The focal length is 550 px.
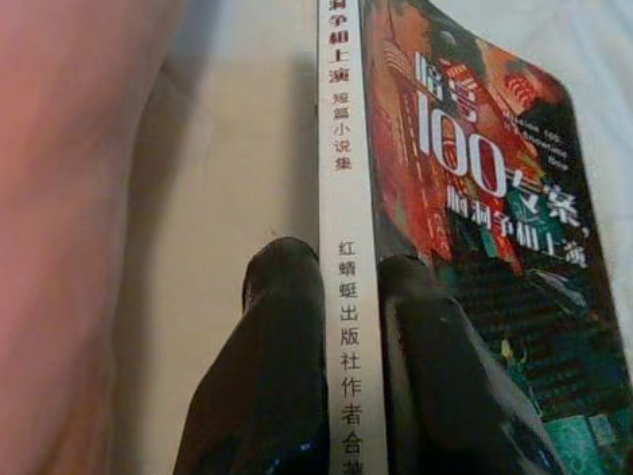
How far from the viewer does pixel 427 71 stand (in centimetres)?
18.4

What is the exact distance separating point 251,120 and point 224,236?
55 mm

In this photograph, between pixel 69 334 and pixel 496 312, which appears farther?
pixel 496 312

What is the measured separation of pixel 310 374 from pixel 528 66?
0.679 feet

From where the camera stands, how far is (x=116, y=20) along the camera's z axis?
0.141 meters

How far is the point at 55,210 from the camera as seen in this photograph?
0.374ft

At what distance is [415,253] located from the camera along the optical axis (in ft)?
0.484

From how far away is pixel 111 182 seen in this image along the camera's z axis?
0.137 metres

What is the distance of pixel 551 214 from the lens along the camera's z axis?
201mm

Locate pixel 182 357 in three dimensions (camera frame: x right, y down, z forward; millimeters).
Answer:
(-42, 38, 175)

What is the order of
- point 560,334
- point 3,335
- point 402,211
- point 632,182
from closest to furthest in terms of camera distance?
point 3,335 → point 402,211 → point 560,334 → point 632,182

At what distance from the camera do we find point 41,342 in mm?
104

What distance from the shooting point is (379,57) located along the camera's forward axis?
0.156 metres

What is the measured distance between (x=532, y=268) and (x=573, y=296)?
1.8cm

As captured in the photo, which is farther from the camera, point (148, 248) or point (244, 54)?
point (244, 54)

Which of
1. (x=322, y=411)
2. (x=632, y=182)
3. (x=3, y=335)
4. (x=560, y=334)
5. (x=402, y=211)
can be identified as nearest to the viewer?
(x=322, y=411)

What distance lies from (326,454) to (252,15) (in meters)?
0.241

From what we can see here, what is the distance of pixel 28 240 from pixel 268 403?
2.76 inches

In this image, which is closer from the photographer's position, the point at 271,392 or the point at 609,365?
the point at 271,392

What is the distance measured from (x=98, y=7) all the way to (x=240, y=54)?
0.115 meters

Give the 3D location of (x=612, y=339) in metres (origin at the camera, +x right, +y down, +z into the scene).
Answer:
(0.098, 0.034, 0.186)

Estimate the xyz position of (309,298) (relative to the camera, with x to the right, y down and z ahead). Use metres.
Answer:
(-0.001, 0.009, 0.079)

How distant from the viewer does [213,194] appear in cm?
20.5
